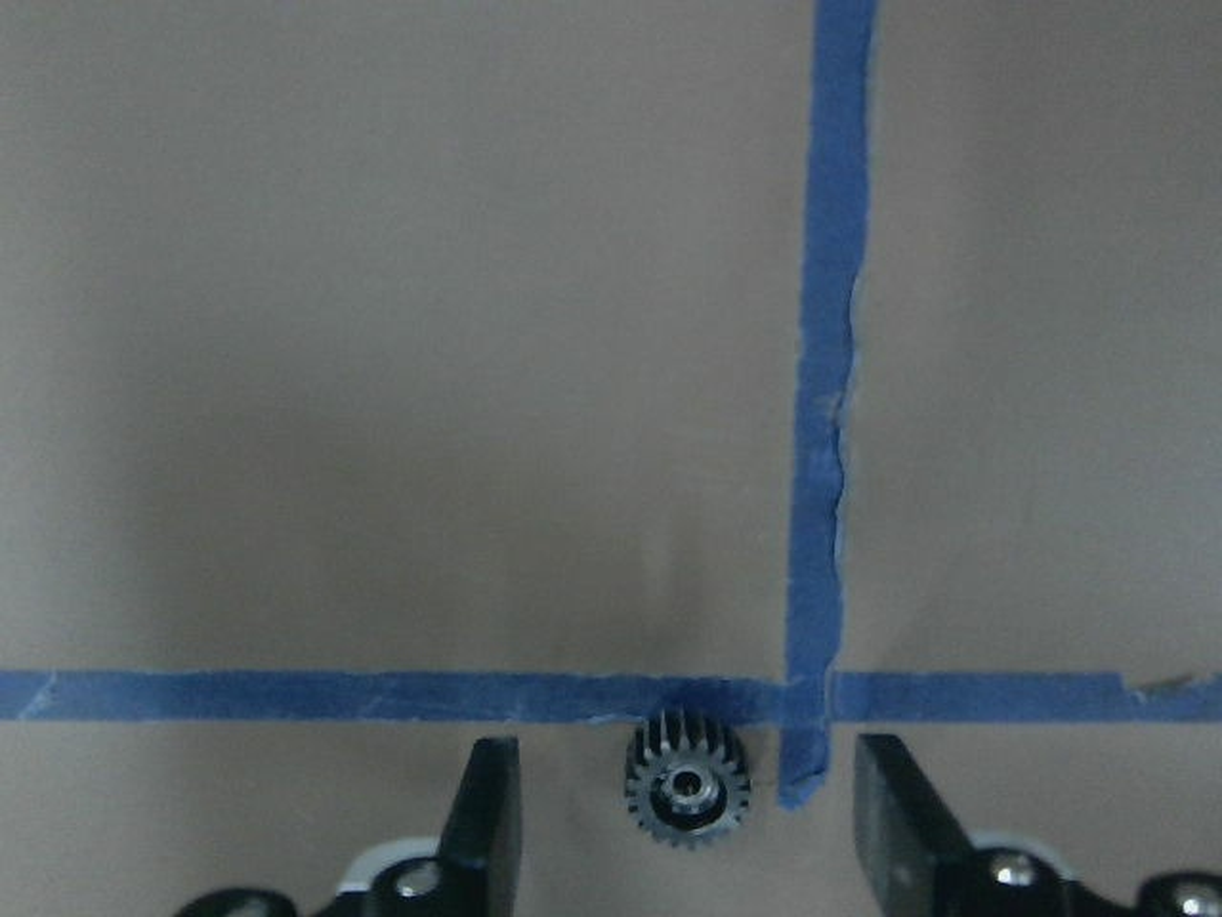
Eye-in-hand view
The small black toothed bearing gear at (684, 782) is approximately 22mm in width.
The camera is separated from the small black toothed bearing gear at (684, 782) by 158mm.
